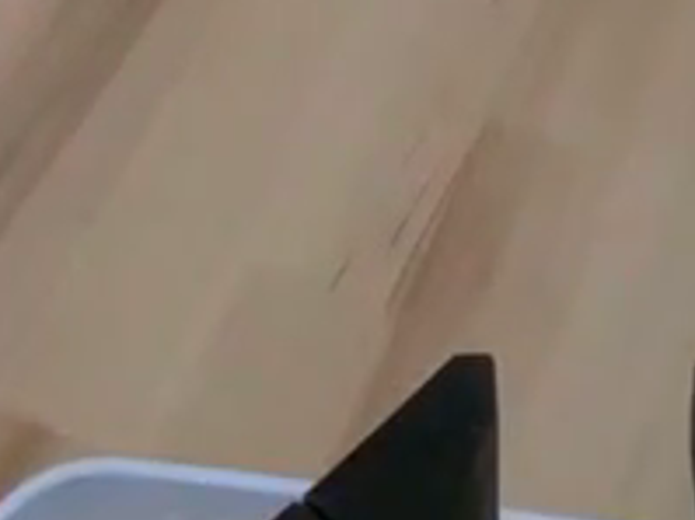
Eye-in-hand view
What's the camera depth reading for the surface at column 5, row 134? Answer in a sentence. The camera's distance to the surface at column 5, row 134 comes out to 13.8 inches.
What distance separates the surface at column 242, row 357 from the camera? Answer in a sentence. From the viewpoint of this photo, the surface at column 242, row 357 is 12.6 inches away.
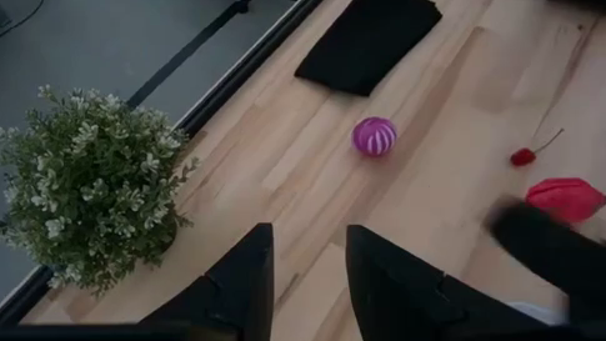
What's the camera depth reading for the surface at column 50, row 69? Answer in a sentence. The camera's distance to the surface at column 50, row 69 comes out to 78.1 inches.
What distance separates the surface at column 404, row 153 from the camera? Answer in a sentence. From the viewpoint of this photo, the surface at column 404, row 153 is 21.0 inches away.
